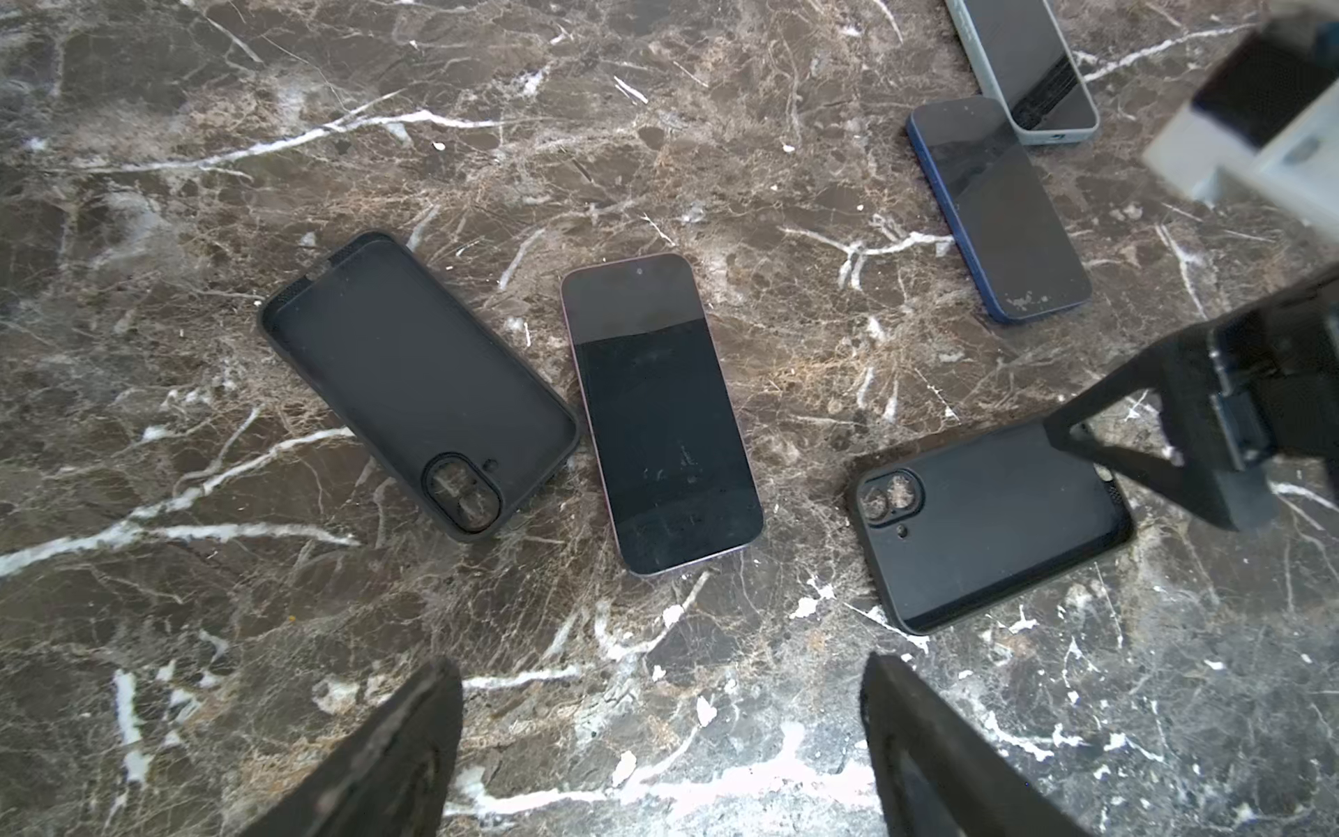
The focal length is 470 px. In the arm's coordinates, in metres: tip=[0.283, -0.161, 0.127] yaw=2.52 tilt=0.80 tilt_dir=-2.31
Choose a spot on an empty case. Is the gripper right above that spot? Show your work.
Empty case: pixel (417, 384)
Going straight down, the gripper lands at: (626, 636)
Error right in the picture: about -0.102 m
Error up in the picture: about 0.106 m
Picture right, in the arm's axes = (cos(yaw), sin(yaw)) = (cos(2.52), sin(2.52)) = (-0.813, 0.582)
Picture up, in the arm's axes = (-sin(yaw), cos(yaw)) = (-0.582, -0.813)
Move = error right * picture right + error up * picture up = -0.102 * (-0.813, 0.582) + 0.106 * (-0.582, -0.813) = (0.021, -0.146) m
Target = tip + move = (0.283, -0.161) + (0.021, -0.146) = (0.304, -0.307) m
Length of the move = sqrt(0.021^2 + (-0.146)^2) = 0.148 m
Lined up (within 0.02 m)? 0.148 >= 0.02, so no
